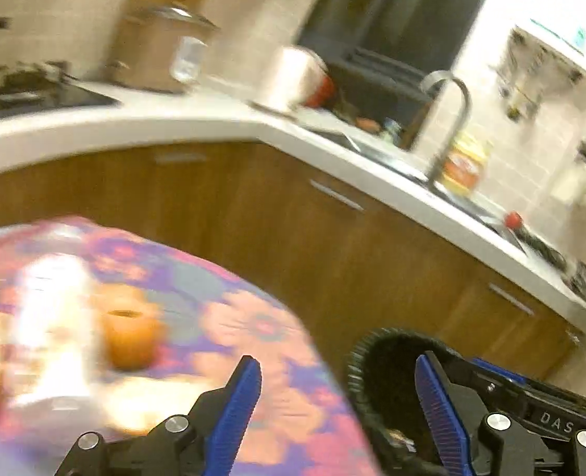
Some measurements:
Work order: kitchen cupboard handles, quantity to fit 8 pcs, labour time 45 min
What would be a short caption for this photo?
Gripper in a home kitchen
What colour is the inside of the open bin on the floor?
The inside of the bin is black.
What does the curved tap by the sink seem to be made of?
It seems to be made of metal.
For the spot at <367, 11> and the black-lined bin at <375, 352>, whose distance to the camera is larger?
the spot at <367, 11>
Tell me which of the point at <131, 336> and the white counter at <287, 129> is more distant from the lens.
the white counter
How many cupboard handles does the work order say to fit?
8 pcs
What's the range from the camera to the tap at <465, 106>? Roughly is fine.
0.88 m
